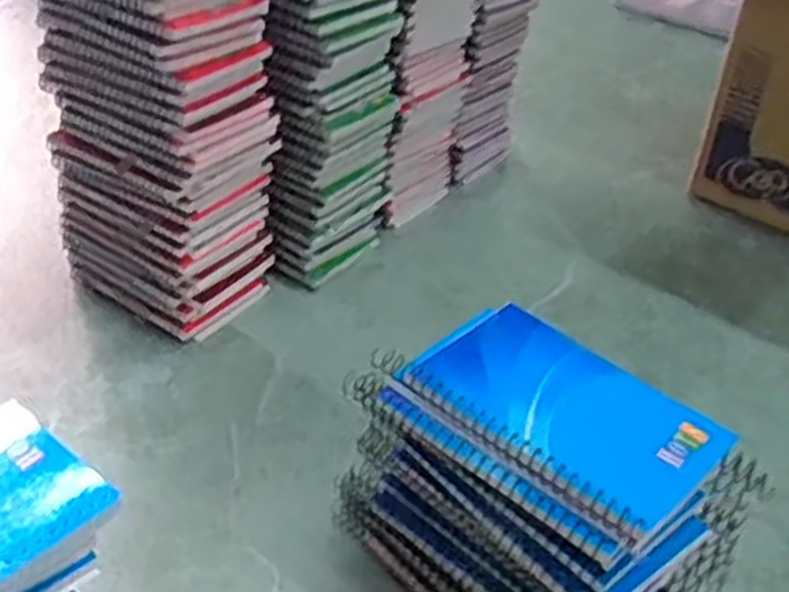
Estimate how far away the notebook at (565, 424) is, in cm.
42.6
